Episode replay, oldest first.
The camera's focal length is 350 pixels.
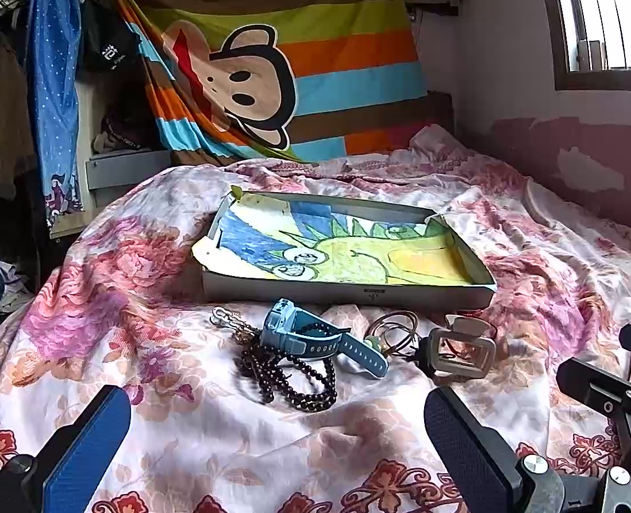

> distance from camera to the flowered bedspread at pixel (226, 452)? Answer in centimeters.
18.5
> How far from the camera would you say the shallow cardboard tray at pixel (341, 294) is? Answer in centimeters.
36.9
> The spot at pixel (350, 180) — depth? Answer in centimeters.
135.8
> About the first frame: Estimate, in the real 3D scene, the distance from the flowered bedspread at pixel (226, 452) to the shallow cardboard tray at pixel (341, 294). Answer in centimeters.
21.5
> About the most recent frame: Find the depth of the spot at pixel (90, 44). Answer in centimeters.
99.7
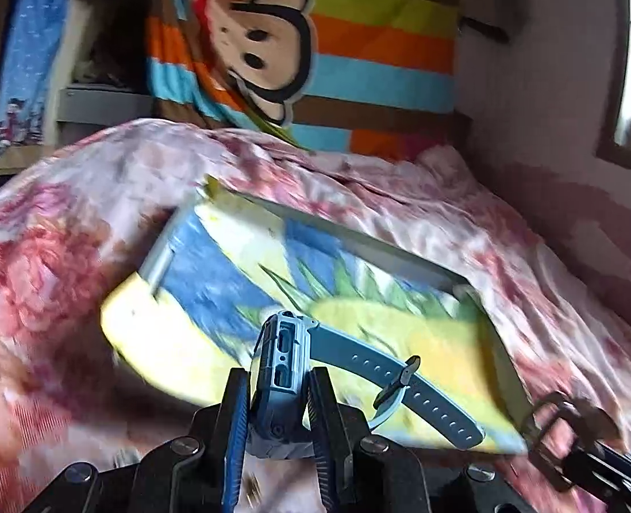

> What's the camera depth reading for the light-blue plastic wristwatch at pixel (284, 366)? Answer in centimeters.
11.8
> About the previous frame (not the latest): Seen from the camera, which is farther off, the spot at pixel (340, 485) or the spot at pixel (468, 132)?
spot at pixel (468, 132)
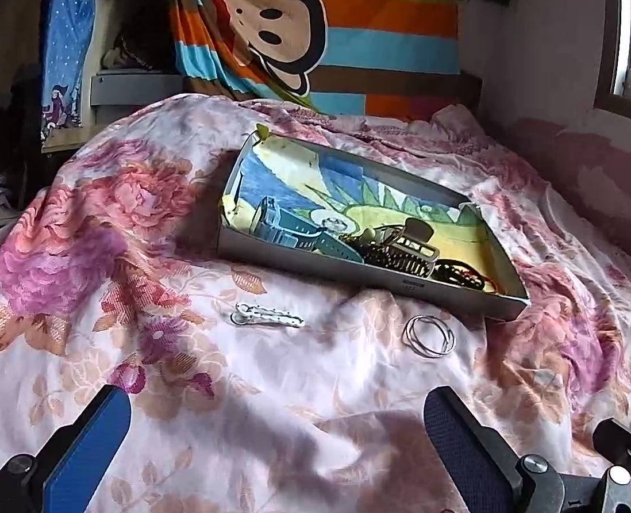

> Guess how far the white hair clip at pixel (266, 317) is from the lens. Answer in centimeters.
26.0
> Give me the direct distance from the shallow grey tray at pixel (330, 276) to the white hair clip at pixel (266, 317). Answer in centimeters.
8.2
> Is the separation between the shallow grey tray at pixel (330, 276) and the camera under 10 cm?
No
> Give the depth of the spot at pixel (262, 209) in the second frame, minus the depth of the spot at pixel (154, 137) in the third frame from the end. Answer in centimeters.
-92.2
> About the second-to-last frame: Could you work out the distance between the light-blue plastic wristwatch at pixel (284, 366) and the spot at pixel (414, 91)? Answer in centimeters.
175.0
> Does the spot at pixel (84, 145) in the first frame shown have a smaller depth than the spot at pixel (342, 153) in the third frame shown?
No
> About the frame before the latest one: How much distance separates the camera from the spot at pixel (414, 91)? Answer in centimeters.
156.0
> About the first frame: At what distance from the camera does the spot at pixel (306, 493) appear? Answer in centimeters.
15.6
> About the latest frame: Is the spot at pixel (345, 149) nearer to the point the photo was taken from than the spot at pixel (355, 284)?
No
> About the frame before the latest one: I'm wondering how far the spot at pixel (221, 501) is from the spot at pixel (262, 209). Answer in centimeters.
34.3
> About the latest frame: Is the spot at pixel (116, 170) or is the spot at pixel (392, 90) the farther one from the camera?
spot at pixel (392, 90)
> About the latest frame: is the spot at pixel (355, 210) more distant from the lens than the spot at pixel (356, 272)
Yes
